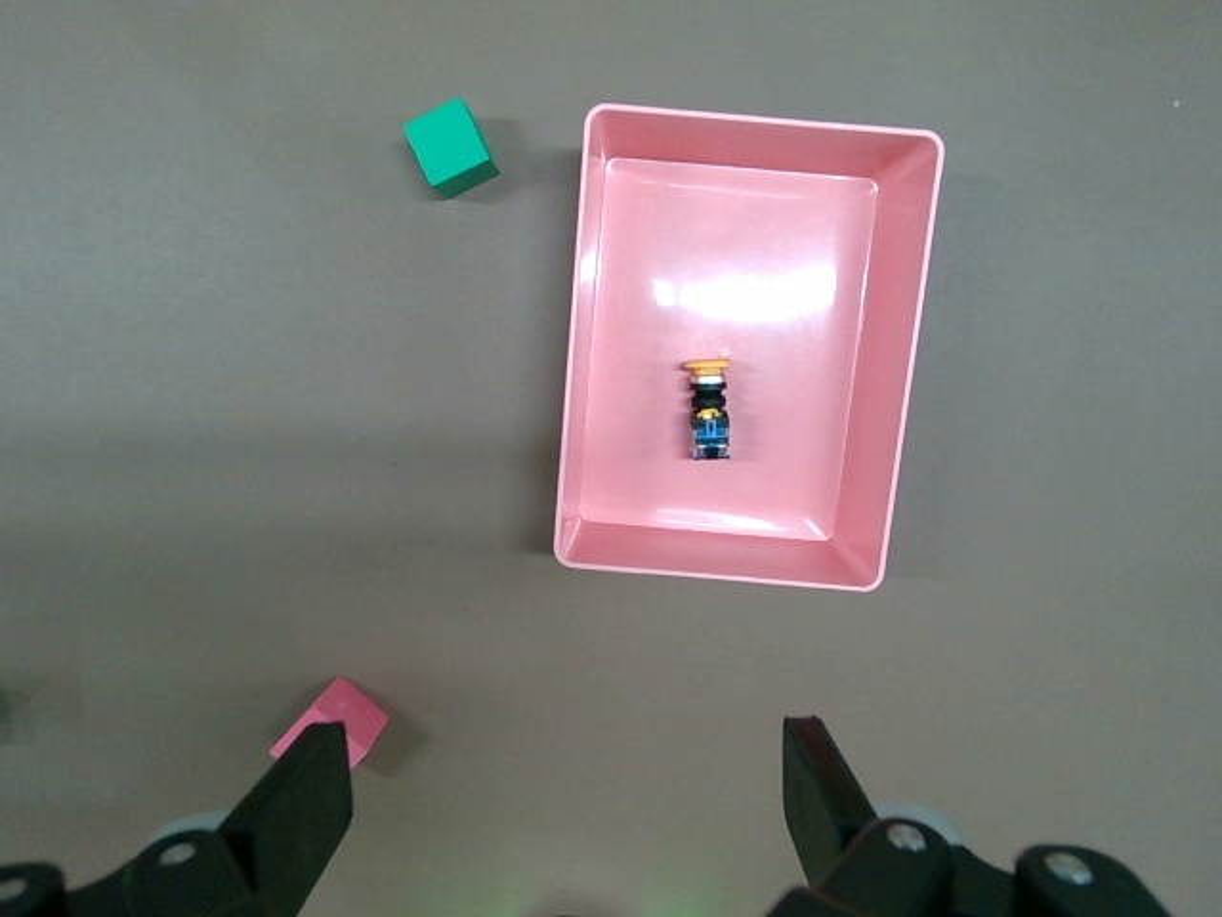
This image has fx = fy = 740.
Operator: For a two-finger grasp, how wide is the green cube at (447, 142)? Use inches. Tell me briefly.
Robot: Probably around 2 inches.
